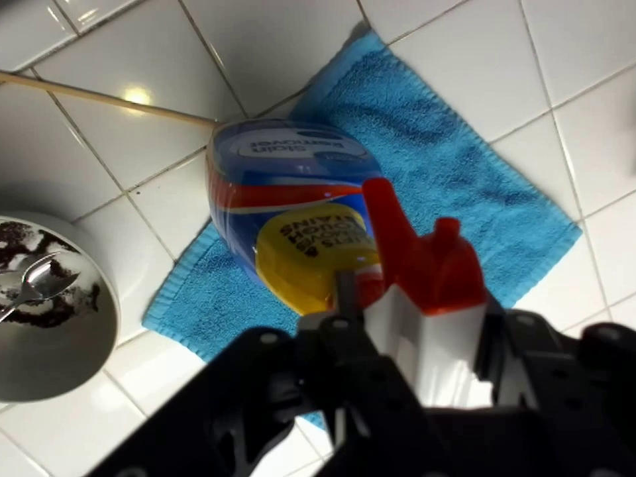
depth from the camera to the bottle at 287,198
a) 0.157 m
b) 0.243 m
b)
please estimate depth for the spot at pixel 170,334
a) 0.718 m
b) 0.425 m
b)
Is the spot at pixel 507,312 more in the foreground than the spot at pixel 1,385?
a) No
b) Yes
b)
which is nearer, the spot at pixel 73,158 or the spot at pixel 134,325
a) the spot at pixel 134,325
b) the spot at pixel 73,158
b)
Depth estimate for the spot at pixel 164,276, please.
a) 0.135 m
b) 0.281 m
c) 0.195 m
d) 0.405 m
d)
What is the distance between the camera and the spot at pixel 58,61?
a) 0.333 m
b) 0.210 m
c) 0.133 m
a)
